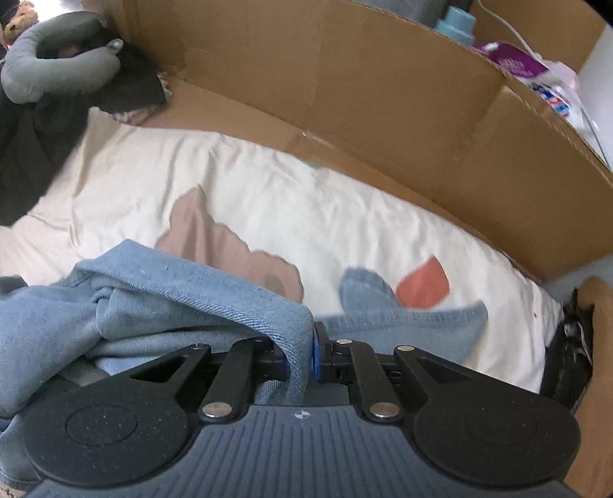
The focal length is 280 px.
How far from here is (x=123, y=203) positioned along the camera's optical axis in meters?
0.33

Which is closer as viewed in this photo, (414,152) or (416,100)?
(416,100)

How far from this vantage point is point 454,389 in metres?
0.06

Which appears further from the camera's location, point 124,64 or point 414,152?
point 124,64

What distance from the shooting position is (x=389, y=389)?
0.214ft

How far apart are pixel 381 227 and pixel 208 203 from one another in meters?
0.21

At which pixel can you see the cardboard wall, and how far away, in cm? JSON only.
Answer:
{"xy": [383, 84], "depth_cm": 28.1}

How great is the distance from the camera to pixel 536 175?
0.735ft

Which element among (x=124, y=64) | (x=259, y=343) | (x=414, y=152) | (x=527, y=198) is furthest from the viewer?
(x=124, y=64)

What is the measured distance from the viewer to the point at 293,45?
301mm

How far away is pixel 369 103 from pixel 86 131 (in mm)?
425

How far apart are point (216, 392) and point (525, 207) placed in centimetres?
36.6

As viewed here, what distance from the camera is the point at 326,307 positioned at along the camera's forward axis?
29.5 centimetres

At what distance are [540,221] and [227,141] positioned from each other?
436 mm

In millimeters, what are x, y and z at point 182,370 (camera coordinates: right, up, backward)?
(-34, -30, -73)

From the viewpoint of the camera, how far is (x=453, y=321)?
0.813ft

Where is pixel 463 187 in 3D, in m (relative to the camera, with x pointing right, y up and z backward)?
(0.204, 0.097, -0.315)

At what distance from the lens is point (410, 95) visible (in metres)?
0.27
